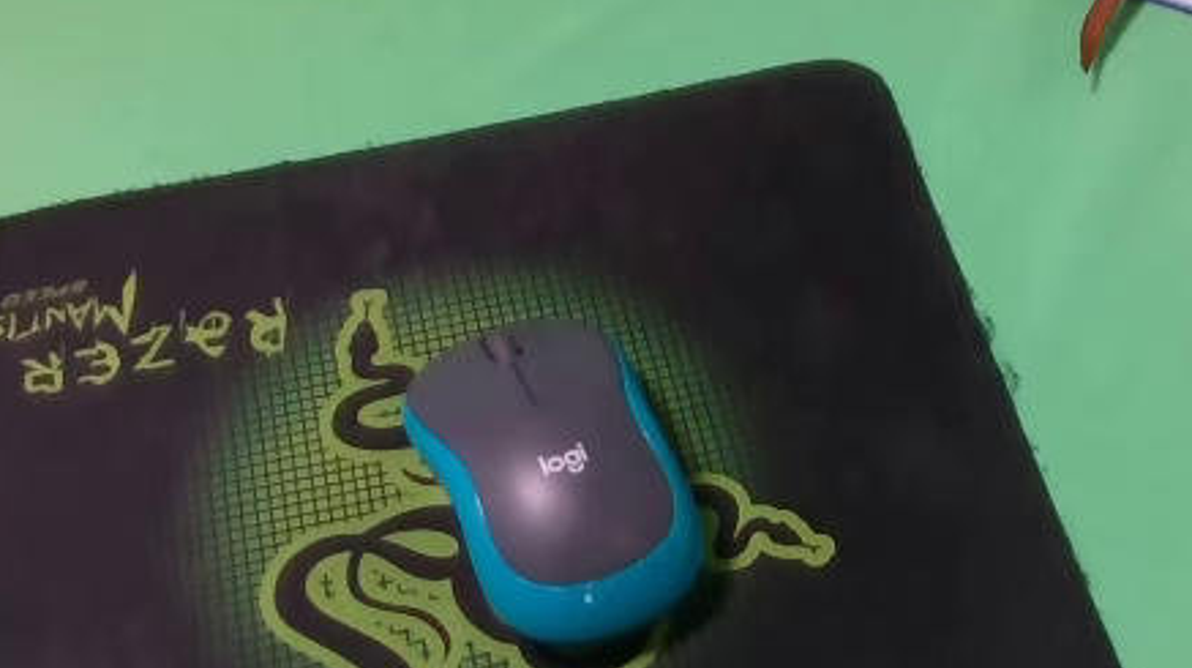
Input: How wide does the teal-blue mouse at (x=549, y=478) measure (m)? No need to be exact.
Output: roughly 0.05 meters
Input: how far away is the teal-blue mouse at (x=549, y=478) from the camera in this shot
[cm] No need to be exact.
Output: Roughly 36 centimeters.
